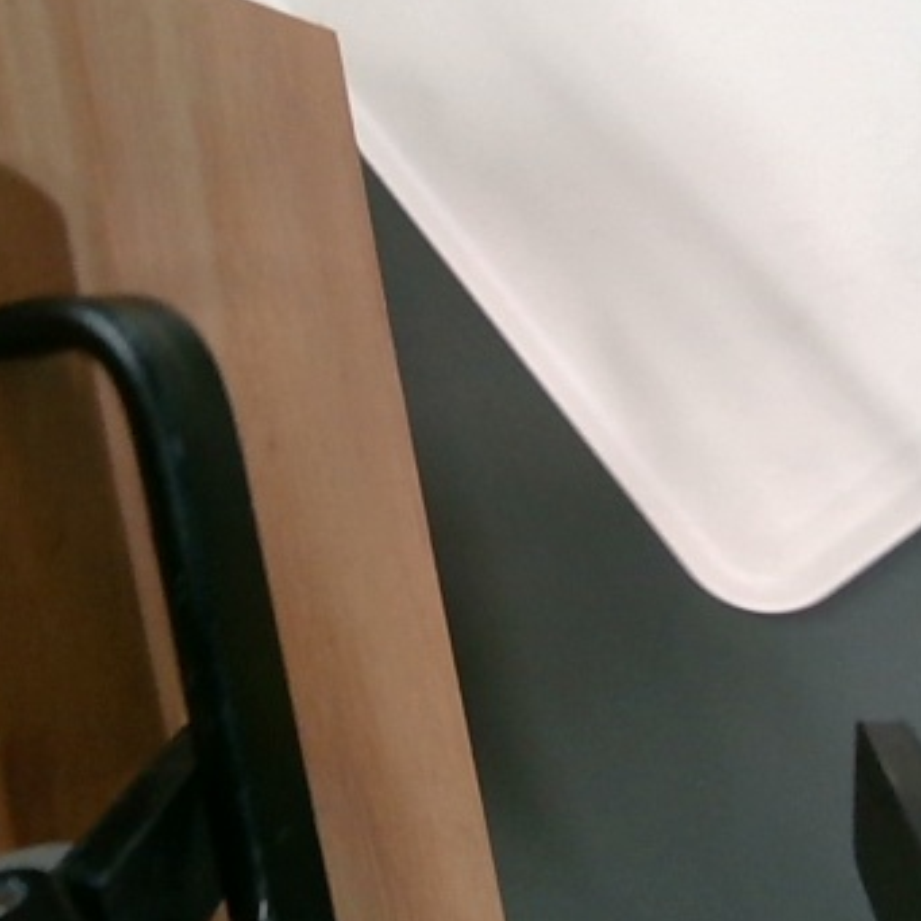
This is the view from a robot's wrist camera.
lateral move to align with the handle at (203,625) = 4 cm to the left.
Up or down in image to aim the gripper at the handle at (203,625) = Up.
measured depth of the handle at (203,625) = 12 cm.
